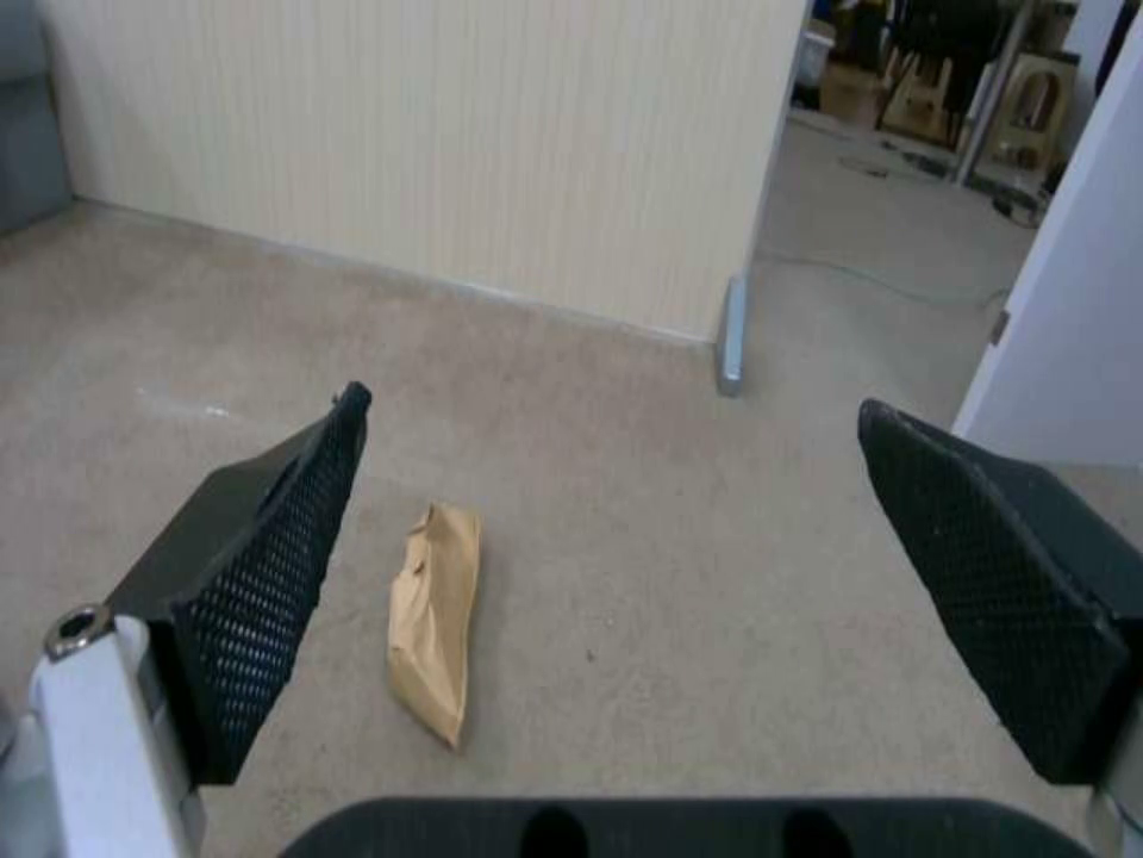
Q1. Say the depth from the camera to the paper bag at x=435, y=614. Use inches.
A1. about 20.8 in

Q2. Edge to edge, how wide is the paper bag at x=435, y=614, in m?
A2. about 0.076 m

